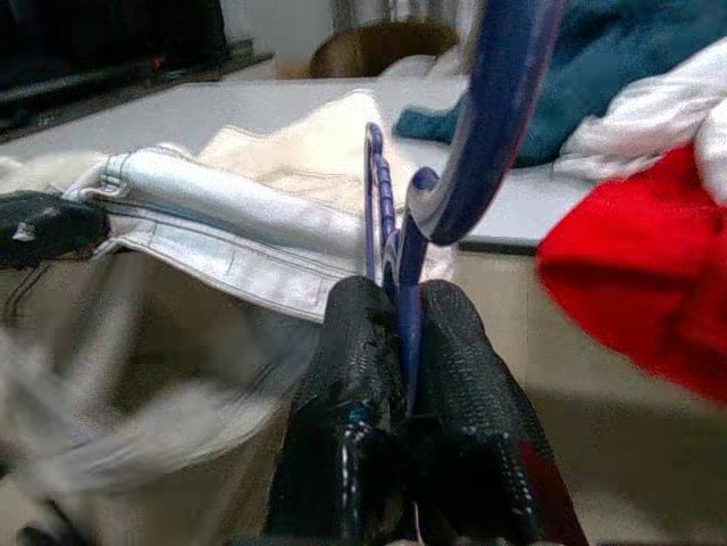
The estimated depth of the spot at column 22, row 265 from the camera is 0.224 m.
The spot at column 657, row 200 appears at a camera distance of 0.359 m.
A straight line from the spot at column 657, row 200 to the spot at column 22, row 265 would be 0.425 m long.
